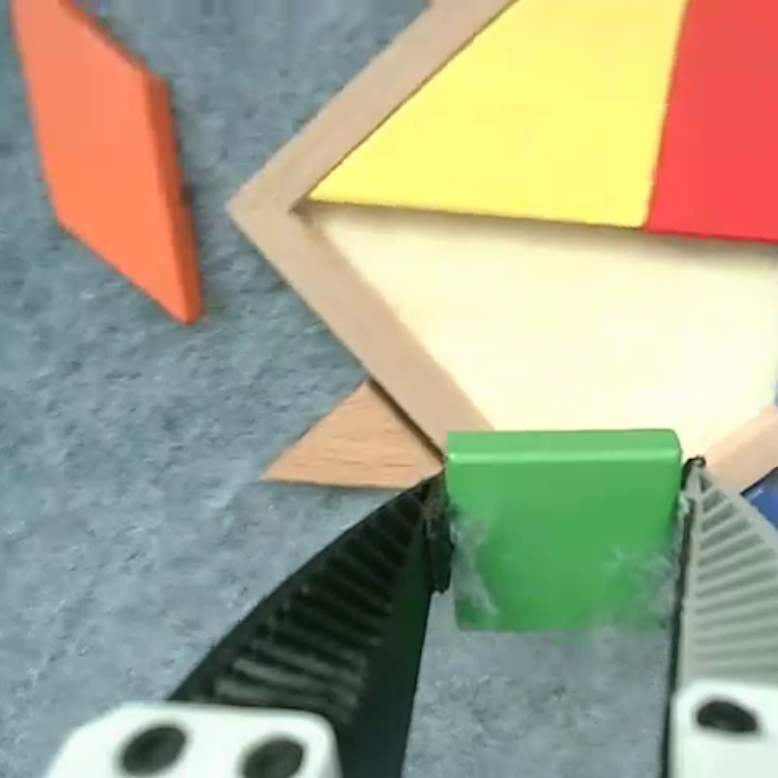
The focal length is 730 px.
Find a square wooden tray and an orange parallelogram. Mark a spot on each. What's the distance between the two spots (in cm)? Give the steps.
Square wooden tray: pixel (357, 313), depth: about 15.7 cm
Orange parallelogram: pixel (109, 146), depth: about 14.8 cm
Offset in the image plane: about 5.8 cm
Depth offset = 15.7 - 14.8 = 0.9 cm
Total distance = sqrt(offset in the image plane^2 + depth offset^2) = sqrt(5.8^2 + 0.9^2) = 5.9 cm
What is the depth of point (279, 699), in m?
0.080
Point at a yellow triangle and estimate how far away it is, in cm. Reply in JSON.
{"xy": [532, 122], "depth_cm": 14.2}
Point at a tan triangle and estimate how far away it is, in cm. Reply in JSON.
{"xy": [350, 453], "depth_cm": 16.6}
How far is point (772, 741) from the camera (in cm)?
7.0
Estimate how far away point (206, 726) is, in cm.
7.3
